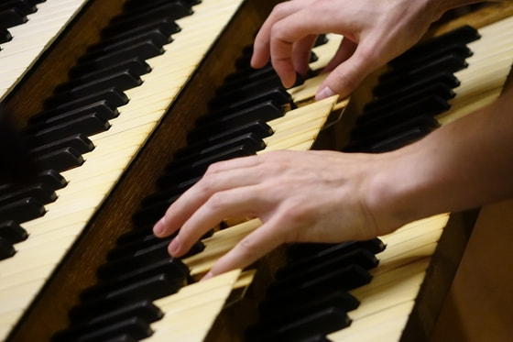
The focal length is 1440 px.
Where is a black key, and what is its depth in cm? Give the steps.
Position in the image: (121, 301)
Edges: (70, 316), (175, 281)
Size in pixels = sqrt((175 - 70)^2 + (316 - 281)^2) = 111 px
Actual size: about 8.0 cm
Depth = focal length * actual size / size in pixels = 1440 * 8.0 / 111 = 103.8 cm
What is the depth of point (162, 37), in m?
1.323
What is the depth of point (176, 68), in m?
1.258
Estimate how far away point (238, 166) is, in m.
1.061
